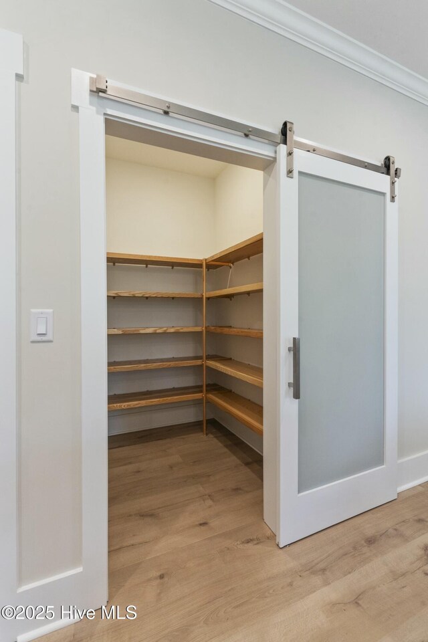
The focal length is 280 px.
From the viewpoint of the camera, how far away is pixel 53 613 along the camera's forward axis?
1.07 meters

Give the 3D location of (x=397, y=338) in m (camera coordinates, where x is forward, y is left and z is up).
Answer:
(1.82, -1.21, -0.12)

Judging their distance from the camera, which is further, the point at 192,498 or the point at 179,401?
the point at 179,401

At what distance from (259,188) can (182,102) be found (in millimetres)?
1335

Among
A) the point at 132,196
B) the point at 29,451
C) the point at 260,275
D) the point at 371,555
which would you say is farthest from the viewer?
the point at 132,196

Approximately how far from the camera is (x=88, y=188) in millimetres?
1086

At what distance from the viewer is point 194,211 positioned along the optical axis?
3.22 m

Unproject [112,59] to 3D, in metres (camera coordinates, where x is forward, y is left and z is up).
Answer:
(1.12, 0.41, 1.06)

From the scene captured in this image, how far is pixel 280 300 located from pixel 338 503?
1.24m

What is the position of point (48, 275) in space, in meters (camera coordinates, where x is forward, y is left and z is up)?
(1.06, 0.64, 0.18)

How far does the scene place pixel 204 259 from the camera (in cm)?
284

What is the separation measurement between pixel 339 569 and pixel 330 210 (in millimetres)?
1805

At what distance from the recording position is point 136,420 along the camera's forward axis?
116 inches

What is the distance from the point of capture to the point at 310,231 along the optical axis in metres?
1.50

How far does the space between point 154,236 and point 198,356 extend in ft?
4.70

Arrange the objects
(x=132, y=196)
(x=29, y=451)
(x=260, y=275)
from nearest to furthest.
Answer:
(x=29, y=451) < (x=260, y=275) < (x=132, y=196)

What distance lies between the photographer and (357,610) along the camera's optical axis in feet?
3.69

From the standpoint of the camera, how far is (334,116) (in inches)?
63.9

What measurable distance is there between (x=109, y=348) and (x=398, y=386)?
2.57 meters

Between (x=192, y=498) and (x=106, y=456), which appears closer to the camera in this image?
(x=106, y=456)

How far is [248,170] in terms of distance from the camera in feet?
8.50

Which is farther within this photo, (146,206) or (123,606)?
(146,206)

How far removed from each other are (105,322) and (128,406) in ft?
5.09
